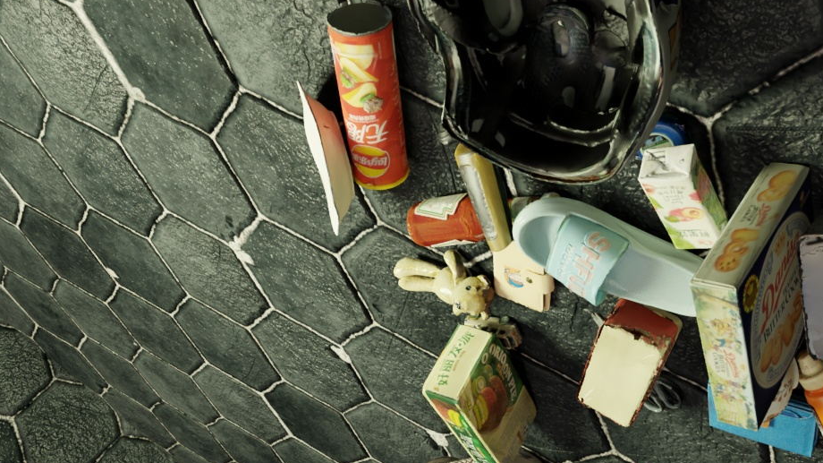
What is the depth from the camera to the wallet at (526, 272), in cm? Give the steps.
Edge pixels: (492, 255), (549, 307)
Physical span across the view: about 9.9 cm
Span in pixels = sqrt((549 - 492)^2 + (307 - 255)^2) = 77 px
Focal length: about 820 px
Distance from the camera = focal length * physical span / span in pixels = 820 * 9.9 / 77 = 105.4 cm
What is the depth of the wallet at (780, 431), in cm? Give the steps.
Edge pixels: (708, 418), (818, 430)
Physical span across the view: about 13.5 cm
Span in pixels = sqrt((818 - 708)^2 + (430 - 418)^2) = 111 px
Distance from the camera = focal length * physical span / span in pixels = 820 * 13.5 / 111 = 99.7 cm
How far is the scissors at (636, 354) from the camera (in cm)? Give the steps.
Edge pixels: (630, 301), (630, 424)
Physical span across the view: about 16.2 cm
Span in pixels = 424 - 301 = 123 px
Distance from the camera = focal length * physical span / span in pixels = 820 * 16.2 / 123 = 108.0 cm
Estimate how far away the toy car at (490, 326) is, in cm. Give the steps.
Edge pixels: (467, 316), (520, 345)
Physical span across the view: about 8.6 cm
Span in pixels = sqrt((520 - 467)^2 + (345 - 316)^2) = 60 px
Distance from the camera = focal length * physical span / span in pixels = 820 * 8.6 / 60 = 117.5 cm
